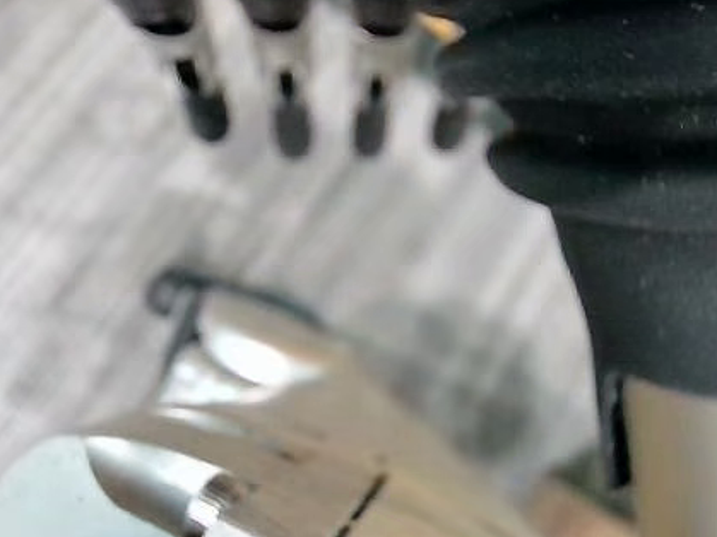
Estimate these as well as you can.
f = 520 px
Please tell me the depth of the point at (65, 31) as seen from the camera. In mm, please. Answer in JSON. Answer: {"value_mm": 489}
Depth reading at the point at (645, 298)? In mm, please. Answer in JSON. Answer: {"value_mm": 65}
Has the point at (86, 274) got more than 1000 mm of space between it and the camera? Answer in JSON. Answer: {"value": false}
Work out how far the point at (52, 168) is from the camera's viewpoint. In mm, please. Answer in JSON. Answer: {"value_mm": 482}
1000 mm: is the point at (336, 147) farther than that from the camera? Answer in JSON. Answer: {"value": false}
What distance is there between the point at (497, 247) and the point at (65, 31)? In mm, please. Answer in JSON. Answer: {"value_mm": 515}
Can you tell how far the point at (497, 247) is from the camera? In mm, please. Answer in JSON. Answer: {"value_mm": 614}
